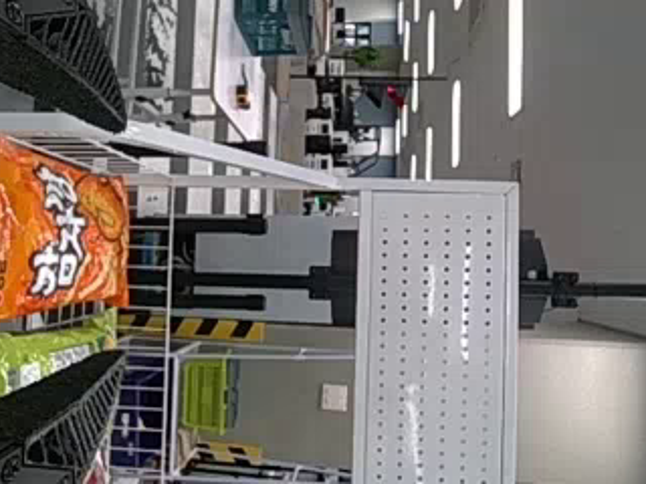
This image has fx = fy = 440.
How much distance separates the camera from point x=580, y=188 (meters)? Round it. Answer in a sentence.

Its depth is about 3.0 m.

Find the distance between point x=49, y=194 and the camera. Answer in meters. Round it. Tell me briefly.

Estimated at 0.4 m.

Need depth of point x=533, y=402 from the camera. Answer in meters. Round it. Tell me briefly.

Depth: 2.1 m.

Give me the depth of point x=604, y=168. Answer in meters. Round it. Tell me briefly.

2.7 m or so.

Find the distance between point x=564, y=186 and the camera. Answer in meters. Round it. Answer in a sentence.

Its depth is about 3.2 m.

